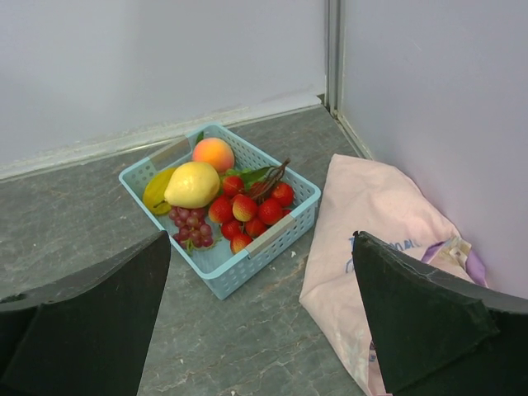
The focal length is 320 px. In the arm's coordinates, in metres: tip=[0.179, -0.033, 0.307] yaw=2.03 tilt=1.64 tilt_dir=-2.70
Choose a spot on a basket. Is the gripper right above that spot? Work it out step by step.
Basket: at (289, 227)
Where the gripper would land: (301, 391)
Gap right in the image ≈ 0.004 m
Gap up in the image ≈ 0.199 m
Image right, in the arm's axes = (cos(yaw), sin(yaw)) = (cos(2.03), sin(2.03)) = (-0.443, 0.896)
Image up, in the arm's axes = (-sin(yaw), cos(yaw)) = (-0.896, -0.443)
Move = gap right × image right + gap up × image up = 0.004 × (-0.443, 0.896) + 0.199 × (-0.896, -0.443) = (-0.180, -0.085) m
Target = tip + move = (0.179, -0.033) + (-0.180, -0.085) = (-0.001, -0.118) m
Distance to move = √((-0.180)² + (-0.085)²) = 0.199 m
Lined up (within 0.02 m)? 0.199 ≥ 0.02, so no
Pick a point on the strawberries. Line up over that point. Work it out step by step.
Strawberries: at (247, 209)
Where the gripper would land: (301, 391)
Gap right in the image ≈ -0.055 m
Gap up in the image ≈ 0.221 m
Image right, in the arm's axes = (cos(yaw), sin(yaw)) = (cos(2.03), sin(2.03)) = (-0.443, 0.896)
Image up, in the arm's axes = (-sin(yaw), cos(yaw)) = (-0.896, -0.443)
Move = gap right × image right + gap up × image up = -0.055 × (-0.443, 0.896) + 0.221 × (-0.896, -0.443) = (-0.174, -0.147) m
Target = tip + move = (0.179, -0.033) + (-0.174, -0.147) = (0.005, -0.180) m
Distance to move = √((-0.174)² + (-0.147)²) = 0.228 m
Lined up before the move (within 0.02 m)? 0.228 ≥ 0.02, so no
